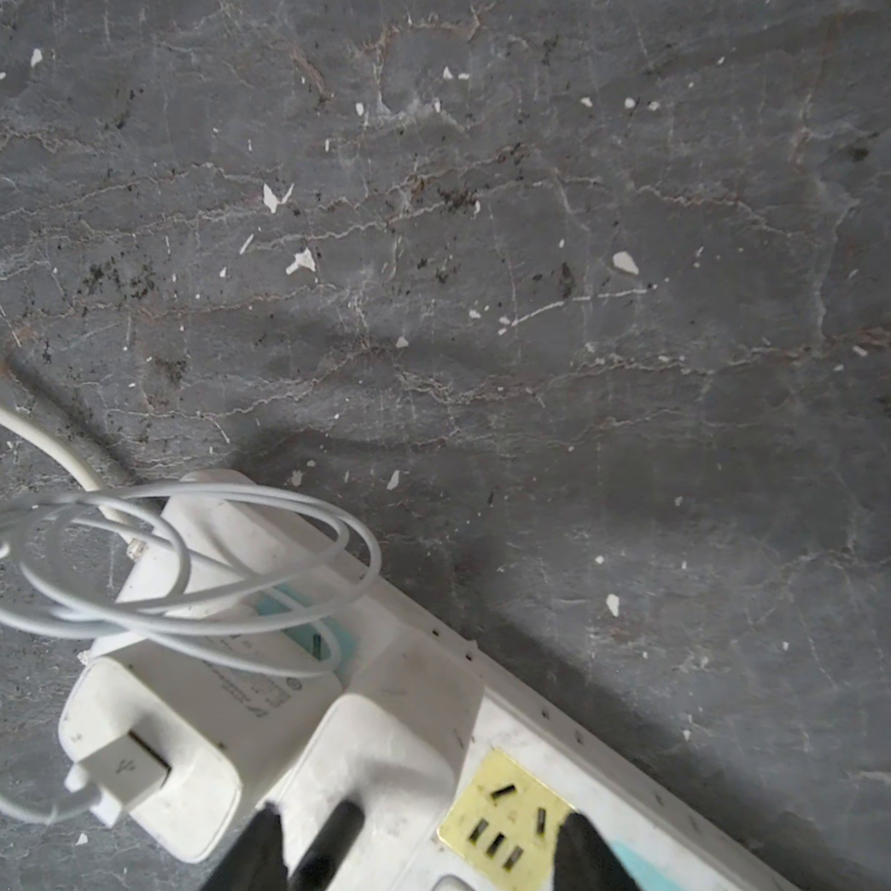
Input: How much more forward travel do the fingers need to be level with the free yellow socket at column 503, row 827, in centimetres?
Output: 5.4
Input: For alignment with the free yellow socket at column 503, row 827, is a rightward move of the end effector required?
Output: Yes.
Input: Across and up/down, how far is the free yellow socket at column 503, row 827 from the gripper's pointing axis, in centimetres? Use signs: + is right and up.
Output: [2.2, -7.0]
